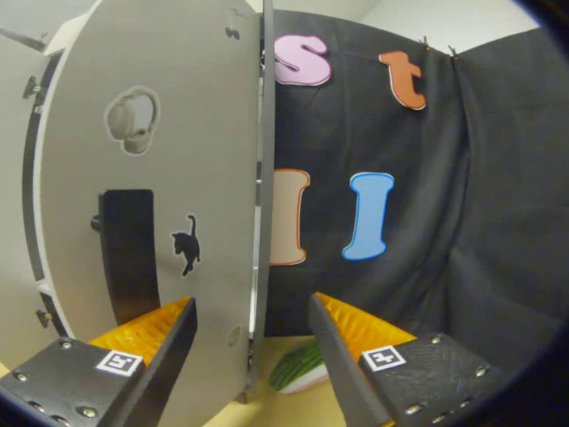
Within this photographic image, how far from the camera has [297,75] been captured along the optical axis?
620 millimetres

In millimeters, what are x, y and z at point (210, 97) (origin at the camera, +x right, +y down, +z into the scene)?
(-68, -126, 198)

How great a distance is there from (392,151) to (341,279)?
499 mm

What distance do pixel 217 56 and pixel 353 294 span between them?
2.780ft

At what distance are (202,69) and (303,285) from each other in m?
0.726

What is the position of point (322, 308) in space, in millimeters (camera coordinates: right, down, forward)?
(24, 63, 131)

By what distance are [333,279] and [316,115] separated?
1.915ft

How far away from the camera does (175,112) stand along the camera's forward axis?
0.160 metres

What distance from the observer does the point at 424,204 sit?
74.8 cm

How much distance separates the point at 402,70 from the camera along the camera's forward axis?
65.6 centimetres

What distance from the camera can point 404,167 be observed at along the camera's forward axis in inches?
28.26

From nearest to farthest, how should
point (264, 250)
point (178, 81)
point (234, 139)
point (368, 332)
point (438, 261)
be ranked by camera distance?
point (368, 332) → point (178, 81) → point (234, 139) → point (264, 250) → point (438, 261)

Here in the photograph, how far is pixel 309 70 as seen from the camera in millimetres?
621

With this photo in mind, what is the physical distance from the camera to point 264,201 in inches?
12.53

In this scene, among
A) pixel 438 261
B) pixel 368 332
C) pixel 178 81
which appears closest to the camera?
pixel 368 332

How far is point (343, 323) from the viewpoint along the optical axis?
113 mm

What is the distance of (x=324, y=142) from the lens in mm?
669

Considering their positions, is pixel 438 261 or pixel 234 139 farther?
pixel 438 261

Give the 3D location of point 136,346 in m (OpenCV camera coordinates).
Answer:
(-0.062, 0.070, 0.077)

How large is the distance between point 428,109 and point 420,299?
832 mm

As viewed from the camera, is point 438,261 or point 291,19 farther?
point 438,261

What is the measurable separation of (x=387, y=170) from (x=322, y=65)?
0.429m

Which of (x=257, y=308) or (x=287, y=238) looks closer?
(x=257, y=308)
